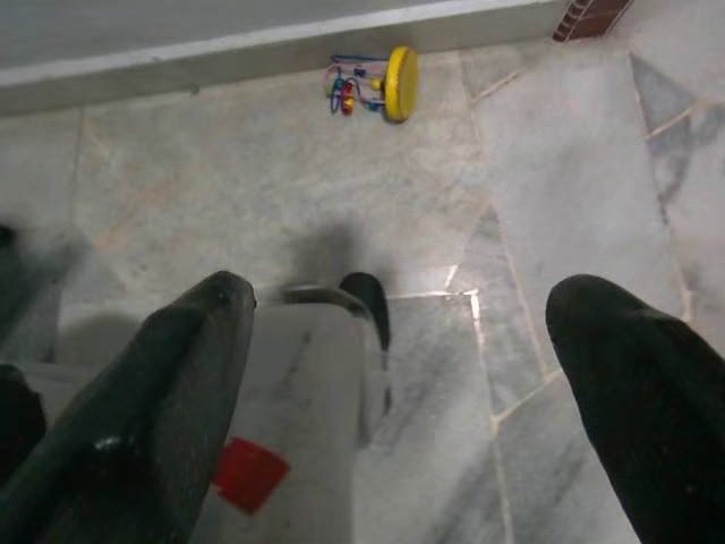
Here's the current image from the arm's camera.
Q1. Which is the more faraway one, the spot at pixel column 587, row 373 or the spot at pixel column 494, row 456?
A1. spot at pixel column 494, row 456

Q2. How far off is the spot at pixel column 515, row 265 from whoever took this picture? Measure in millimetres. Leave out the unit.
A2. 600

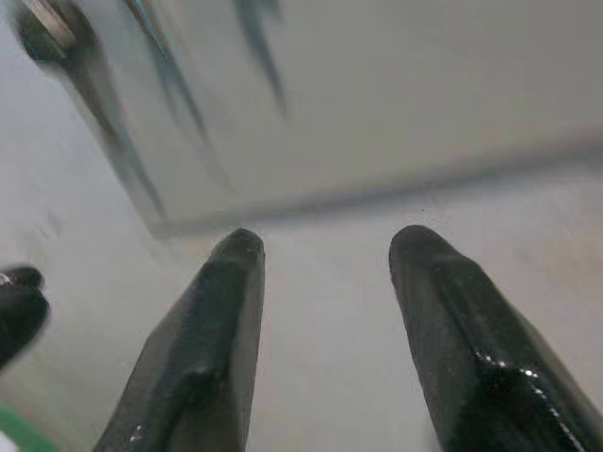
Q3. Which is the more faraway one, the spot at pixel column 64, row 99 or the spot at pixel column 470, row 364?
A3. spot at pixel column 64, row 99

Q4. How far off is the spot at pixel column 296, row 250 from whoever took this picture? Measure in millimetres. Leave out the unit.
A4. 213

